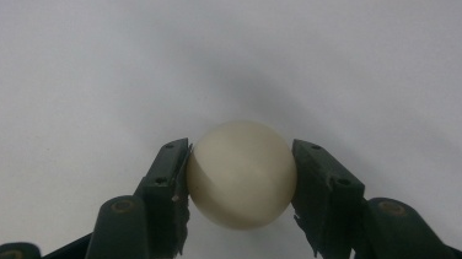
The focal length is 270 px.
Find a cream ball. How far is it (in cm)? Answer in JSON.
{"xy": [241, 173], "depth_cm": 8.2}
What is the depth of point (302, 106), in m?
0.166
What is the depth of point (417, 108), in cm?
16.9
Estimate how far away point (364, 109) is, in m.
0.167
